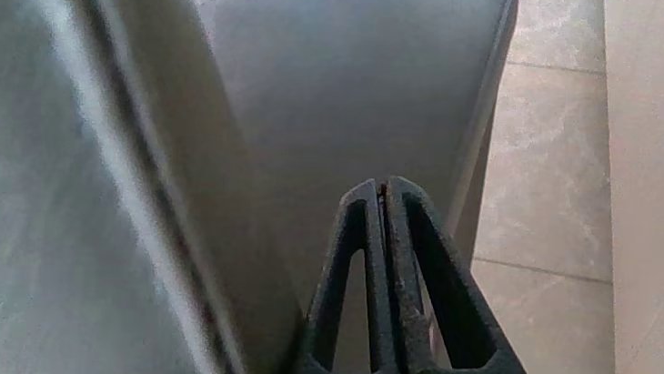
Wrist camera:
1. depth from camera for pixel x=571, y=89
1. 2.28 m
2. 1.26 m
2
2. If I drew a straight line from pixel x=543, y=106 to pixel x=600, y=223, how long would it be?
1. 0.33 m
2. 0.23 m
1
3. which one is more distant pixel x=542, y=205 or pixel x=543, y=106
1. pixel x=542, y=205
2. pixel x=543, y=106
2
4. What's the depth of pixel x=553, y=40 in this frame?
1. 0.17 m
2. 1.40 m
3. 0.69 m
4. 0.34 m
2
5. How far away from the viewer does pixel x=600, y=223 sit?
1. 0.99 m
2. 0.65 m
1
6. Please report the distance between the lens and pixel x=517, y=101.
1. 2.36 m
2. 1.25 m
2
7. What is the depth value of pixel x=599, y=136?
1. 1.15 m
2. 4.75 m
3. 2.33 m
1
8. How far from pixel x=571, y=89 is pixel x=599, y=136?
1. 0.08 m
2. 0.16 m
2
